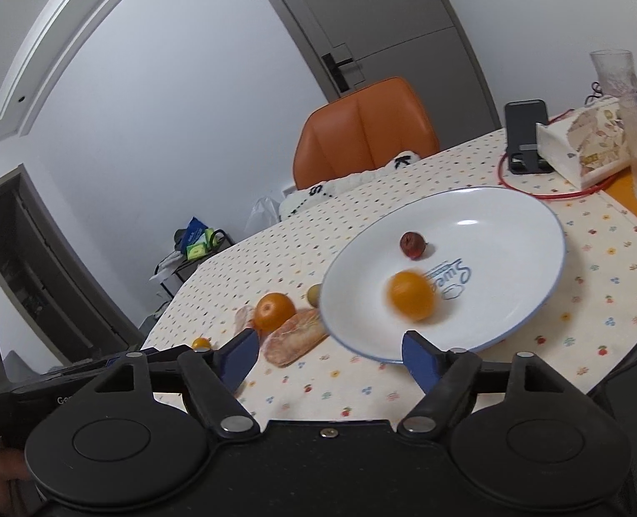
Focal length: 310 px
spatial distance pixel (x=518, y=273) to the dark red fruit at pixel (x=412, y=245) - 0.10 meters
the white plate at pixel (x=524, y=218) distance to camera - 0.22 meters
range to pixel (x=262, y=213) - 1.70 meters
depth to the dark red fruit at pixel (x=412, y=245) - 0.28 meters
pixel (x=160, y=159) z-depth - 1.84 meters
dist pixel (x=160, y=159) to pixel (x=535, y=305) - 2.19 meters
